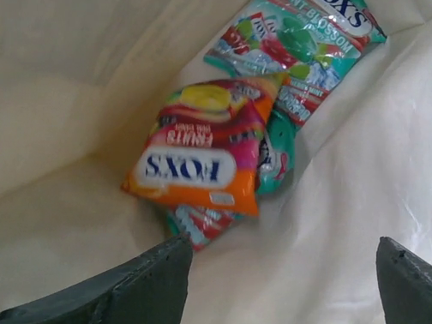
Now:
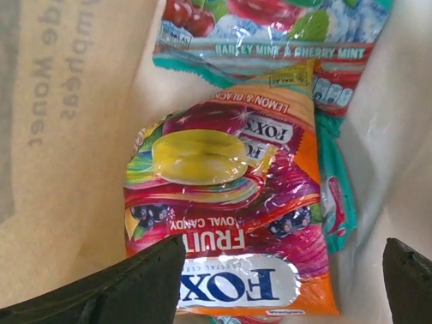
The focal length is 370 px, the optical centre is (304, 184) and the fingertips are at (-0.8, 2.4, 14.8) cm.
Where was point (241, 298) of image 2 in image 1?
[197, 178]
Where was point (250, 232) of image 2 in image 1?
[217, 137]
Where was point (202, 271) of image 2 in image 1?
[181, 156]
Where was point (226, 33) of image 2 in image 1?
[253, 58]
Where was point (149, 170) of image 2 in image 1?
[177, 98]
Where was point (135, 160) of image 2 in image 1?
[172, 95]
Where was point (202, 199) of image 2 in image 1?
[197, 116]
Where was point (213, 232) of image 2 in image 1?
[195, 133]
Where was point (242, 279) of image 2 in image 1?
[202, 165]
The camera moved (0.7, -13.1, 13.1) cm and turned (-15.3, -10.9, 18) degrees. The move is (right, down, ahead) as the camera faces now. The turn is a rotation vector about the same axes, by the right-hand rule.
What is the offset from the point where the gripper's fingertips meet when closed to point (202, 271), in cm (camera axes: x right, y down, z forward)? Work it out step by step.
Match in image 1: (181, 156)
Lens distortion: small
Without the rotation = (181, 156) rotated by (15.3, 10.9, -18) degrees = (233, 87)
Disparity in y = 87 - 271 = -184 px
Pixels from centre = 87 - 184 = -97 px
Depth = (focal length × move down - pixels from centre × move ahead) / disparity = (370 × (-13.1) - (-97) × 13.1) / (-184) = (-4847 - (-1270.7)) / (-184) = -3576.3 / (-184) = 19.4 cm
Right of the camera = (x - centre x) × depth / focal length = (202 - 304) × 19.4 / 370 = -5.3 cm
Down from the camera = (y - centre y) × depth / focal length = (271 - 184) × 19.4 / 370 = 4.6 cm
From the fingertips = (right, down, depth) - fingertips = (-5.3, 4.6, 19.4) - (-0.8, 2.4, 14.8) = (-4.5, 2.2, 4.6) cm
Between the fingers? no
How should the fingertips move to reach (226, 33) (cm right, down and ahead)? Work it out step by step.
Match in image 1: (253, 58)
Lens distortion: small
Without the rotation = (253, 58) rotated by (15.3, 10.9, -18) degrees = (264, -47)
Disparity in y = -47 - 33 = -80 px
Pixels from centre = -47 - 184 = -231 px
Depth = (focal length × move down - pixels from centre × move ahead) / disparity = (370 × (-13.1) - (-231) × 13.1) / (-80) = (-4847 - (-3026.1)) / (-80) = -1820.9 / (-80) = 22.8 cm
Right of the camera = (x - centre x) × depth / focal length = (226 - 304) × 22.8 / 370 = -4.8 cm
Down from the camera = (y - centre y) × depth / focal length = (33 - 184) × 22.8 / 370 = -9.3 cm
From the fingertips = (right, down, depth) - fingertips = (-4.8, -9.3, 22.8) - (-0.8, 2.4, 14.8) = (-4.0, -11.7, 8.0) cm
Between the fingers? no
